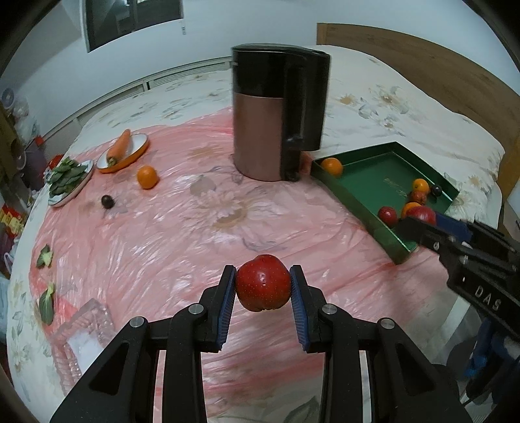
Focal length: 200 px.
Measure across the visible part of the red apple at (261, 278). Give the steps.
Real span ≈ 3.1 cm
Edge pixels: (259, 255), (266, 310)
Span in pixels = √((266 - 259)² + (310 - 255)²) = 55 px
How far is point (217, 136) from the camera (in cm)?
44.3
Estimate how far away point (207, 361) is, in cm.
15.1
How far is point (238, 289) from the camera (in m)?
0.105
